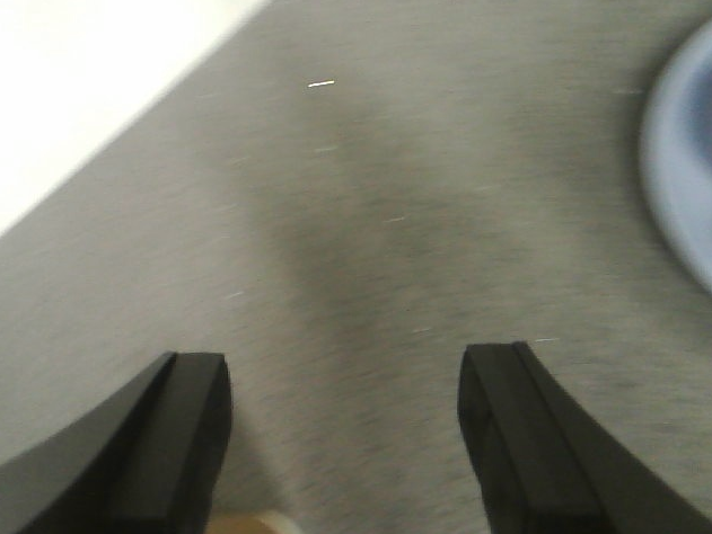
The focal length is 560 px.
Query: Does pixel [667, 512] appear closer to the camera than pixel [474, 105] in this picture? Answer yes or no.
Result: yes
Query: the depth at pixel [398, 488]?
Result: roughly 35.5 cm
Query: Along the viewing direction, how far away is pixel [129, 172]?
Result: roughly 49.6 cm
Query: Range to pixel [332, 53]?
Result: roughly 45.2 cm
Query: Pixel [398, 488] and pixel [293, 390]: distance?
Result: roughly 9.5 cm
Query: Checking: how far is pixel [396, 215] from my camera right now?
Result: roughly 39.8 cm
